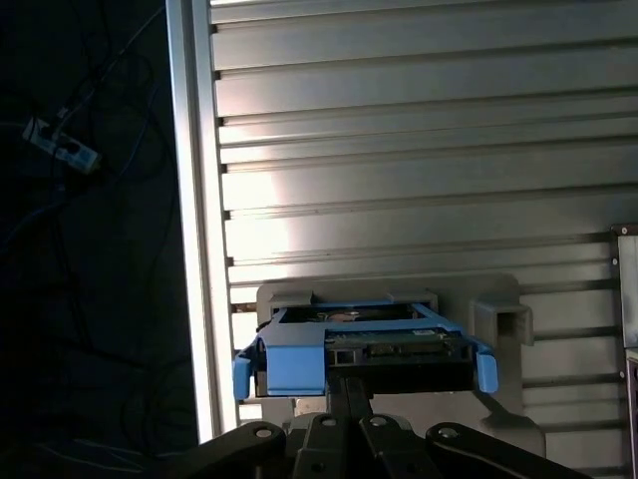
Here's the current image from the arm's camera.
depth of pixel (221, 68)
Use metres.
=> 0.333 m
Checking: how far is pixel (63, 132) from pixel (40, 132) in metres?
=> 0.062 m
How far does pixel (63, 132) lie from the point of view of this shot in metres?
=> 1.142 m
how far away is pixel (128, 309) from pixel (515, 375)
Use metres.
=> 1.119 m
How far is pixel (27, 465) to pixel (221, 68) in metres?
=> 1.443 m
